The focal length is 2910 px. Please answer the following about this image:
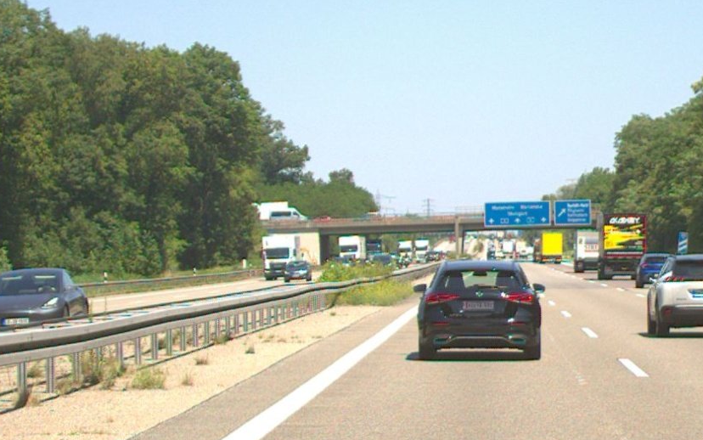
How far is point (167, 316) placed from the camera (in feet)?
135

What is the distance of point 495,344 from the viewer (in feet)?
130

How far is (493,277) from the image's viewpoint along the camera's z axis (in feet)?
131

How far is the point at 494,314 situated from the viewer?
129 ft

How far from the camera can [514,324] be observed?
3960cm

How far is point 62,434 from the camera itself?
1023 inches

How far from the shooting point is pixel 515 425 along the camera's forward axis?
27.2 m
